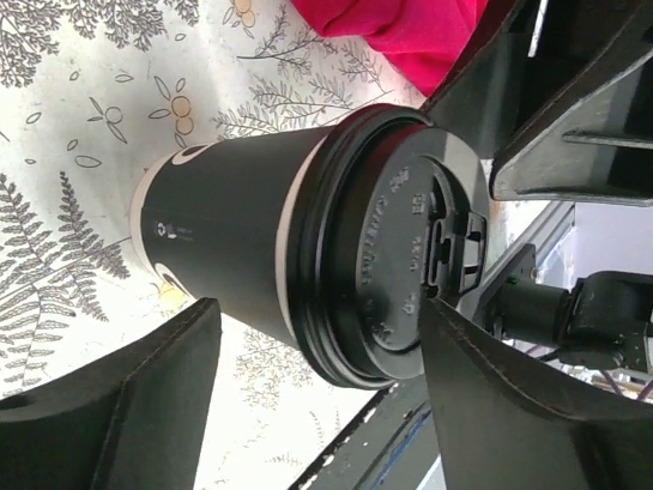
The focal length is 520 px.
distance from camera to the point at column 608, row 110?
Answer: about 0.189m
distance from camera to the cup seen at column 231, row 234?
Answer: about 0.153m
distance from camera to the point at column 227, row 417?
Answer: about 0.266m
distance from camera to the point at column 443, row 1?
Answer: about 0.314m
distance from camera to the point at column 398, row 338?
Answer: about 0.151m
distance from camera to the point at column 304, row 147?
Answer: about 0.144m
